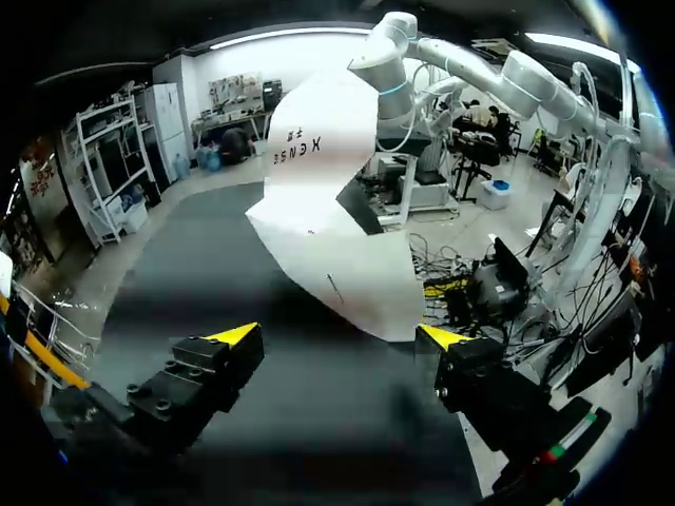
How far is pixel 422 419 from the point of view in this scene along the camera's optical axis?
7.95 inches

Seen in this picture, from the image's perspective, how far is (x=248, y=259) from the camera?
1.420 ft

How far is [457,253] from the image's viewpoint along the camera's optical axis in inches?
61.28

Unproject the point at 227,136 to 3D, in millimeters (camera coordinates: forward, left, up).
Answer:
(3053, 1869, 1848)

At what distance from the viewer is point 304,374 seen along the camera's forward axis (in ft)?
0.85

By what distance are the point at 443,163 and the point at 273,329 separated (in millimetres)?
2154

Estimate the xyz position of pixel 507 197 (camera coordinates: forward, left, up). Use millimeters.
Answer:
(2000, -1954, 575)

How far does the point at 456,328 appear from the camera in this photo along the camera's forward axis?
3.101 ft

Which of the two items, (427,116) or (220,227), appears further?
(427,116)

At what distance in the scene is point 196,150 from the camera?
319.6cm

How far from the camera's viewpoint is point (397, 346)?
0.29m

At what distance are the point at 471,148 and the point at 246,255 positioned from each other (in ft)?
8.78

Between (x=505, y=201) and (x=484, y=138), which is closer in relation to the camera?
(x=484, y=138)

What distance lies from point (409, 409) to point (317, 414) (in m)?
0.12

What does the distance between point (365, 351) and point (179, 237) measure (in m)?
0.56

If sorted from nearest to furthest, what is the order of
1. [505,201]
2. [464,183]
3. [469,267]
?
[469,267] → [505,201] → [464,183]

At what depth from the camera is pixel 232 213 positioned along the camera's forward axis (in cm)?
58.2

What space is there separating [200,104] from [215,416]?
17.944 ft

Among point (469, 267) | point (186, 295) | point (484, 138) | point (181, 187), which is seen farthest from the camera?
point (181, 187)

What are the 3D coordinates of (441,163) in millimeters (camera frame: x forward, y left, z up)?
(1866, -974, 795)

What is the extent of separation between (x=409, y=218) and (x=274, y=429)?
76.00 inches

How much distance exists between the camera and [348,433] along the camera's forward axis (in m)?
0.20

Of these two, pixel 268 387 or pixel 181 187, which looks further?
pixel 181 187
